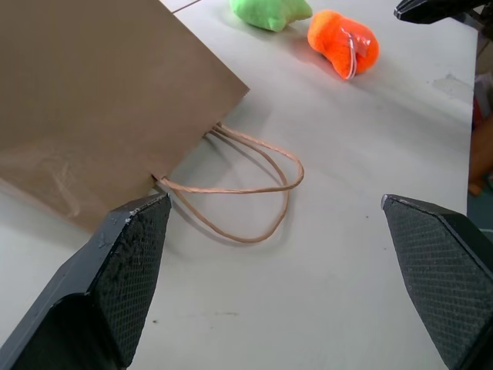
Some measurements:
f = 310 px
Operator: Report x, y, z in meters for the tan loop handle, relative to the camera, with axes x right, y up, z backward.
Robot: (-0.024, 0.047, -0.264)
